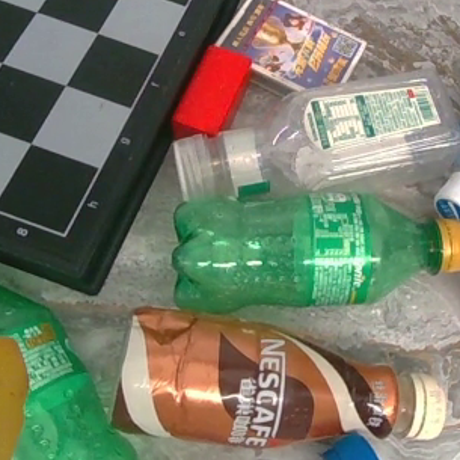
- Is the width of the brown Nescafe bottle located at 258,380 shorter than 20 mm?
= No.
- Considering only the image's vertical axis, to reach the brown Nescafe bottle located at 258,380, which way does the green bottle located at 303,243 need to move?
= down
- To place the green bottle located at 303,243 at the horizontal centre of the image, should we move it left or right?
= left
